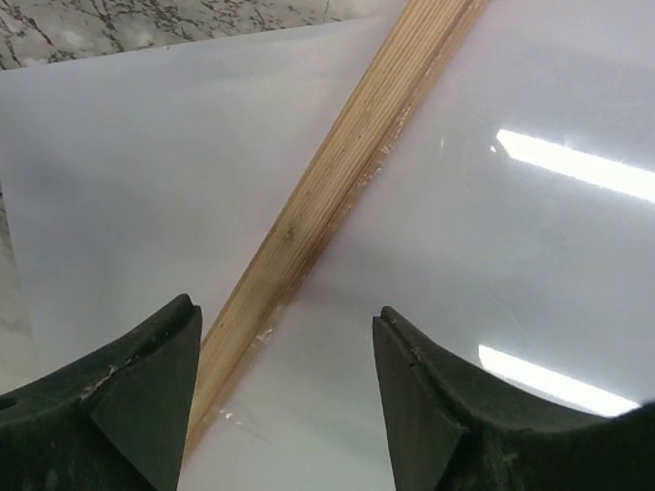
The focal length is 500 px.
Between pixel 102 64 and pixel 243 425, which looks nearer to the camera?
pixel 102 64

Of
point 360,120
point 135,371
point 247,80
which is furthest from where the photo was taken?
point 247,80

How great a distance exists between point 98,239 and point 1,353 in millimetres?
84

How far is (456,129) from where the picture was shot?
0.591 ft

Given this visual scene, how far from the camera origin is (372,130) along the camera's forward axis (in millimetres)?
165

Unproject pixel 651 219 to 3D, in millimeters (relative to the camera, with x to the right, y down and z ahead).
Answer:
(112, -9, 176)

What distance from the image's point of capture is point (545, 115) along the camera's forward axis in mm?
174

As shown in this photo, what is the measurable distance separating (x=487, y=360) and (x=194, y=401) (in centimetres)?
11.7

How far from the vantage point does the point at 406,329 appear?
0.122 metres

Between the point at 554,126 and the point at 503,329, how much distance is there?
0.076 metres

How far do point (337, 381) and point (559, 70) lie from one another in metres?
0.142

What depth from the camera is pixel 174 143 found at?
19.8 cm

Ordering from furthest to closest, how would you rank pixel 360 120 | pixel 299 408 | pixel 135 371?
1. pixel 299 408
2. pixel 360 120
3. pixel 135 371

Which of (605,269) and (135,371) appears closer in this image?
(135,371)

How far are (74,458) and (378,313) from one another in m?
0.140

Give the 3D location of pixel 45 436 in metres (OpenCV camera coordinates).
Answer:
(-0.036, 0.025, 0.062)

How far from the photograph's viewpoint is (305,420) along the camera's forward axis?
214mm

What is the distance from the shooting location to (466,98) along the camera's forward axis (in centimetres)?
17.7

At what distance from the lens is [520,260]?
0.609 feet

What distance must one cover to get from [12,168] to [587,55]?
0.230 m

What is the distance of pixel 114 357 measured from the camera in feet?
0.326

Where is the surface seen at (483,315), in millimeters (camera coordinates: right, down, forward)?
(59, 27, 192)
